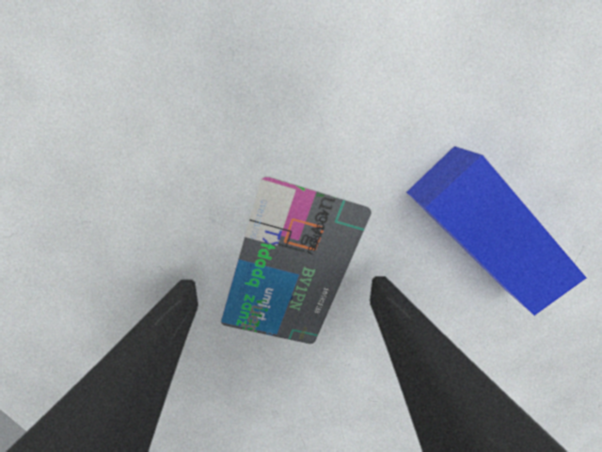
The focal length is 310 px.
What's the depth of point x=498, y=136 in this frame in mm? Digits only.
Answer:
137
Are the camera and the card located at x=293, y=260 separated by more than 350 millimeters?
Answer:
no
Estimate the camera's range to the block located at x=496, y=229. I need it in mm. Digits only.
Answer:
130
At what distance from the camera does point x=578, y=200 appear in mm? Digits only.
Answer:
151
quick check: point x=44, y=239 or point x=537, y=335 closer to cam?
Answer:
point x=44, y=239
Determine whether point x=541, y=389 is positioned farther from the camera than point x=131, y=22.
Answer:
yes
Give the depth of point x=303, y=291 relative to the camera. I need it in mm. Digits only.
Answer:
162
